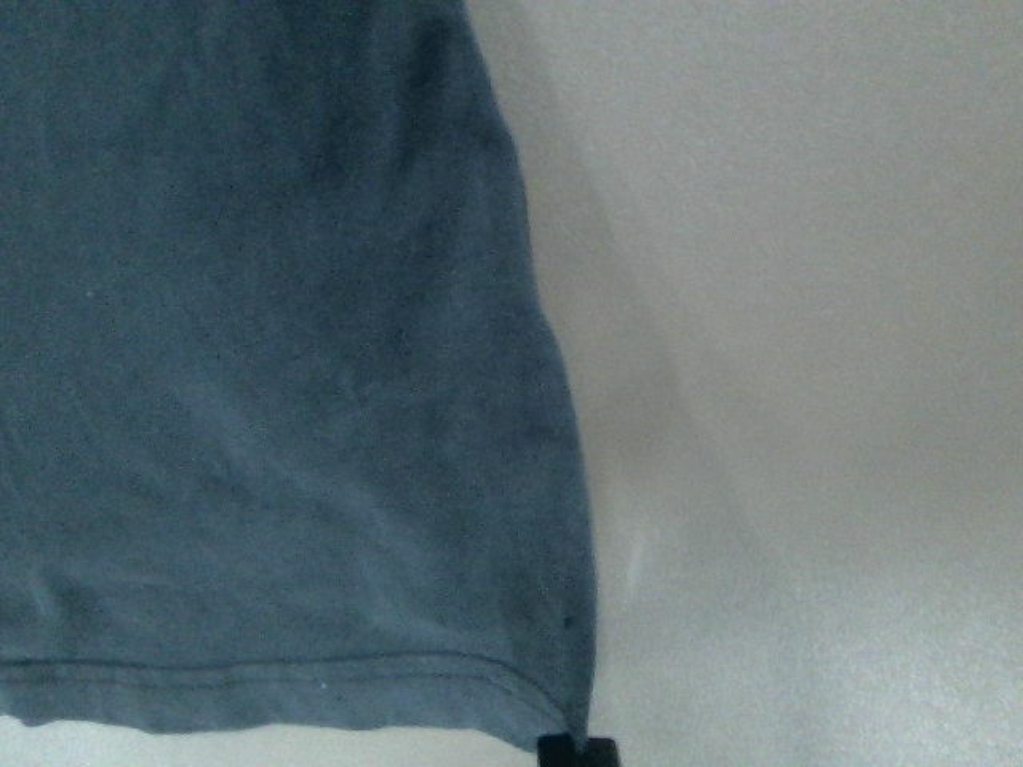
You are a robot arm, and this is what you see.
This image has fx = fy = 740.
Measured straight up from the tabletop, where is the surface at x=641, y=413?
Its height is 0 cm.
